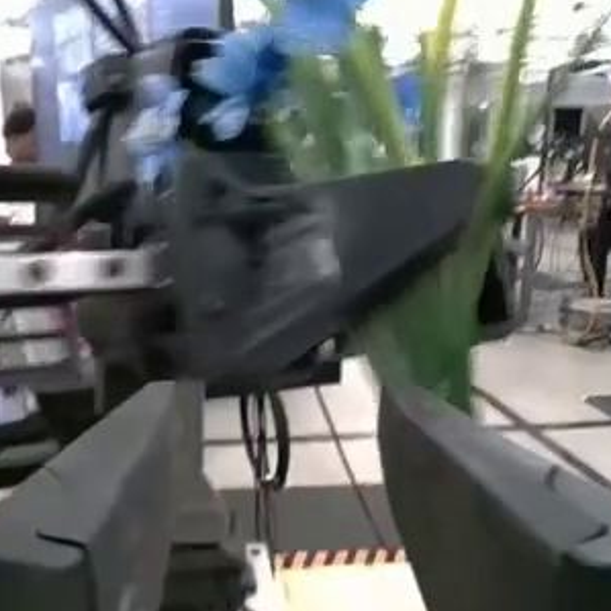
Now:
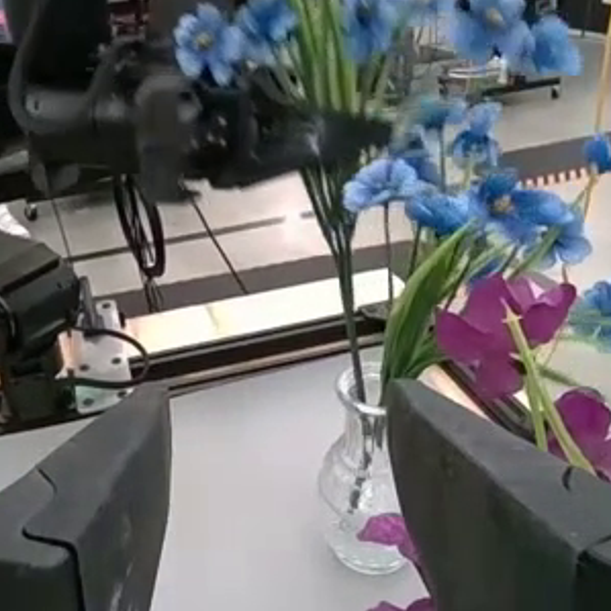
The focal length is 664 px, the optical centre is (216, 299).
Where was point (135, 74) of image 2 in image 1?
moved
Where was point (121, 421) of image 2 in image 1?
on the gripper
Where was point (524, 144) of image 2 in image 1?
out of view
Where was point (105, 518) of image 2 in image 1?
on the gripper
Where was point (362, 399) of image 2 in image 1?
out of view
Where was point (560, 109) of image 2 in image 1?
out of view
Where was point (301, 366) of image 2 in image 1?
out of view
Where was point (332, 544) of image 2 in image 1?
out of view
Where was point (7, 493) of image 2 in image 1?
on the gripper
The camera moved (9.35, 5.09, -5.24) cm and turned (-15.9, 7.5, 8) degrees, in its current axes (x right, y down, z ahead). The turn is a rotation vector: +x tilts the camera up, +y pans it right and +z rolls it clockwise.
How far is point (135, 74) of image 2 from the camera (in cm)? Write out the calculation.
Same point in image 1: it moved, so can't triangulate
Depth by eye ≈ 33.3 cm
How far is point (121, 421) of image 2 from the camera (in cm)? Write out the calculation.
Same point in image 1: it moves with the camera, so can't triangulate
Depth by eye ≈ 8.6 cm
